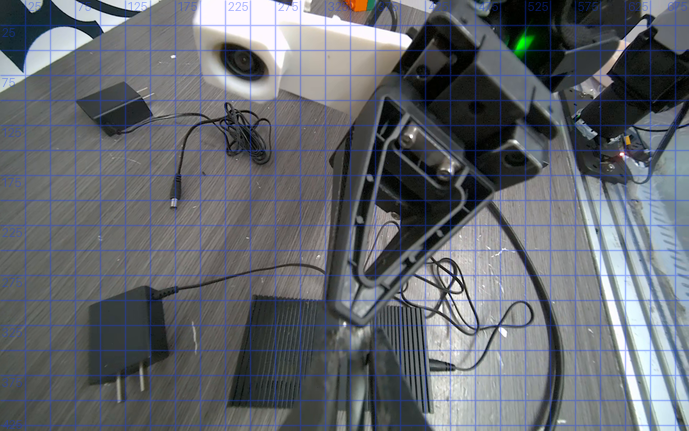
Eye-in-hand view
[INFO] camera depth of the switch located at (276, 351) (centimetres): 17.3
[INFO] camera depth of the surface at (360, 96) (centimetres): 12.3
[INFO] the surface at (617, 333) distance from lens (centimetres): 24.6
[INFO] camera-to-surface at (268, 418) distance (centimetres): 17.6
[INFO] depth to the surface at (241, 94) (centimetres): 11.2
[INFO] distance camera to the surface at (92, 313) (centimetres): 16.9
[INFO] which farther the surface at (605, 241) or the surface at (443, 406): surface at (605, 241)
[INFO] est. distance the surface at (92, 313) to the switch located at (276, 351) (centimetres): 13.0
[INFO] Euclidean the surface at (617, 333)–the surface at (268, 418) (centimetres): 34.1
